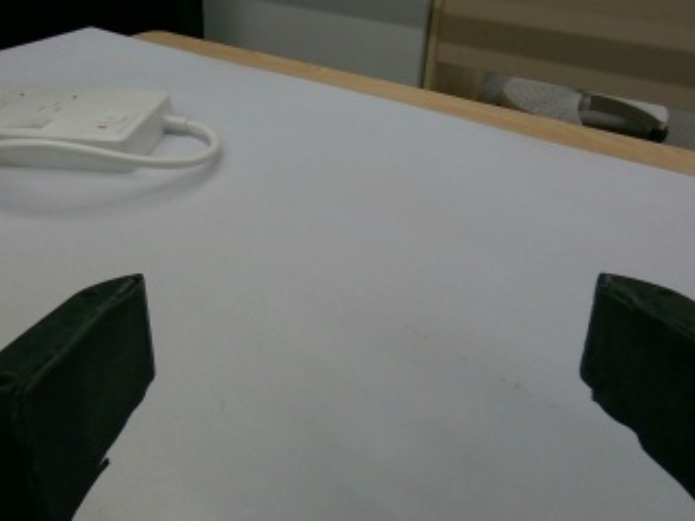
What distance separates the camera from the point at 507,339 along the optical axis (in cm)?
21.3

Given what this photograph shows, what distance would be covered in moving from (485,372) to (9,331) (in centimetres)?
21.1

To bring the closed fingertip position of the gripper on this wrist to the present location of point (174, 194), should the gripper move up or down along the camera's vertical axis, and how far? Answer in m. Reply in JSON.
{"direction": "up", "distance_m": 0.049}

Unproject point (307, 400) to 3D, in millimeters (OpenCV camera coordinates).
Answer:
(-16, 55, 185)

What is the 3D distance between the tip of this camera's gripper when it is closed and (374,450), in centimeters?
8.5

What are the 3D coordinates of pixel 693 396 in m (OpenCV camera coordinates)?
(0.052, 0.020, 0.073)

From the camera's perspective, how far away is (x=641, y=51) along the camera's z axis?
1.125m

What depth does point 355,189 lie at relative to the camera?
0.306 meters

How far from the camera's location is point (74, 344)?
6.6cm

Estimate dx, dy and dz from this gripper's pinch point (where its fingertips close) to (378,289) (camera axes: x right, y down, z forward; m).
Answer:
(0.012, 0.008, 0.122)

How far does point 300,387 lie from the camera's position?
7.47 inches

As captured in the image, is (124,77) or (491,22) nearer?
(124,77)

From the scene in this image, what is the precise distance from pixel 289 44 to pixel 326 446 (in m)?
1.606

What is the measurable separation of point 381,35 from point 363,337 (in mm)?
1383

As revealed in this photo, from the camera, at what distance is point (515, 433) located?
178mm

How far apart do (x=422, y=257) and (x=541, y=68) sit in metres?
1.225

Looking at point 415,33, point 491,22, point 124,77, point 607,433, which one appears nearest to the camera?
point 607,433

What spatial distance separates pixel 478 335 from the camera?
0.215 metres

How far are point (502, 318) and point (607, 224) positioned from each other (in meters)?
0.111

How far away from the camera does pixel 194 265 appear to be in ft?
0.801

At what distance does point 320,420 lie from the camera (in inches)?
7.04

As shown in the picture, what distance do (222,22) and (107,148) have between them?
1560 mm

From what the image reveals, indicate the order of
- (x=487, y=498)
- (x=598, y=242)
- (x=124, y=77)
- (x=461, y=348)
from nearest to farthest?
(x=487, y=498)
(x=461, y=348)
(x=598, y=242)
(x=124, y=77)

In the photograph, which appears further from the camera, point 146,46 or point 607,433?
point 146,46

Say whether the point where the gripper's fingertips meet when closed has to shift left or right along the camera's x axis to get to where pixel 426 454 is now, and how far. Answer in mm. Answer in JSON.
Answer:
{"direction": "right", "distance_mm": 25}

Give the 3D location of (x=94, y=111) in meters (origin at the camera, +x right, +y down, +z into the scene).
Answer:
(-0.183, -0.108, 0.332)

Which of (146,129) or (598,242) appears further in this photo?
(146,129)
